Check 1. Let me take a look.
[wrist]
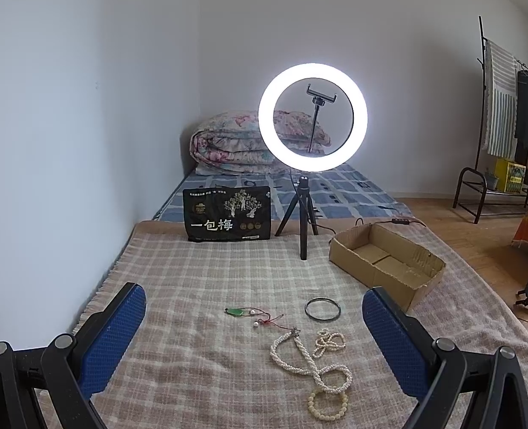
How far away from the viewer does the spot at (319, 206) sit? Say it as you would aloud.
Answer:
One hundred centimetres.
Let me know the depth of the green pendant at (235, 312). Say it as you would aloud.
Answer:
Forty-seven centimetres.
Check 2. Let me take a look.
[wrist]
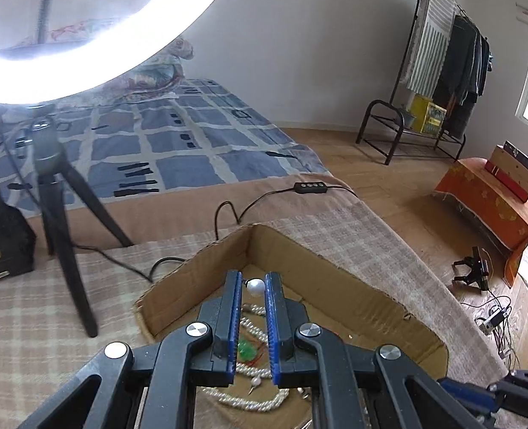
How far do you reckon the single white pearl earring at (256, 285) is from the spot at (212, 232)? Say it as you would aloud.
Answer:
Twenty-four centimetres.
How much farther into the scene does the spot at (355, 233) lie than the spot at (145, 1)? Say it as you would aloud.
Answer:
Thirty centimetres.
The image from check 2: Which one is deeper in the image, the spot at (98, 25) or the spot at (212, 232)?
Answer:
The spot at (212, 232).
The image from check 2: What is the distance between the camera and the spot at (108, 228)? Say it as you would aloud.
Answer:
Twenty-six centimetres.
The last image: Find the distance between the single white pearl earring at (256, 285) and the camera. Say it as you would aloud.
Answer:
Twelve centimetres.
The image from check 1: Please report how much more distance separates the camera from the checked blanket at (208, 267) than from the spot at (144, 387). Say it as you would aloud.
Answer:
Thirty centimetres.
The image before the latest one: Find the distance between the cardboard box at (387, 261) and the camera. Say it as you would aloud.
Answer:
Sixty-one centimetres.
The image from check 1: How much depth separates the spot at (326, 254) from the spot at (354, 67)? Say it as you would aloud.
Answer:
Ninety-two centimetres.
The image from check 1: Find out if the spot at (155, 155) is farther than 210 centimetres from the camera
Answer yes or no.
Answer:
No.
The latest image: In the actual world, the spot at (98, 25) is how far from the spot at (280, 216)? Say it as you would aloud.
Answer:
Thirty-five centimetres.
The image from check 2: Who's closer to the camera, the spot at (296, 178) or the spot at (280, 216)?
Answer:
The spot at (280, 216).
